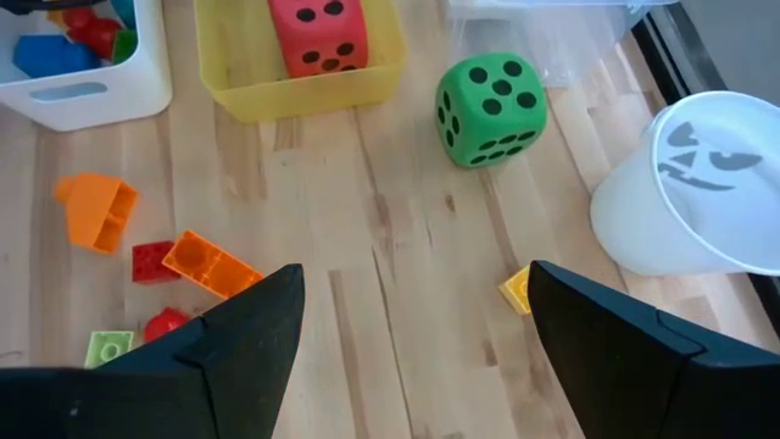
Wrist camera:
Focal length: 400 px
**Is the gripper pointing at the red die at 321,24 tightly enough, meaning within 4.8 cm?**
No

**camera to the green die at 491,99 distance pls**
33.6 cm

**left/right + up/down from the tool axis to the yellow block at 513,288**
9.9 cm right; 12.4 cm down

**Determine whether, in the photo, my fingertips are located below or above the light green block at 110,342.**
Above

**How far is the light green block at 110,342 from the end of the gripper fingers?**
31.6 cm

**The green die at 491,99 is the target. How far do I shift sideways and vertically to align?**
7.7 cm right; 3.1 cm up

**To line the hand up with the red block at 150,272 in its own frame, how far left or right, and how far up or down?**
21.0 cm left; 10.5 cm down

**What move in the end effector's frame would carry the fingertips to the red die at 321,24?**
6.9 cm left; 9.1 cm up; 28.5 cm forward

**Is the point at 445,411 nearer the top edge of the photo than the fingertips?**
No

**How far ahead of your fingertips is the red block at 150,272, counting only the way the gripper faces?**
19.8 cm

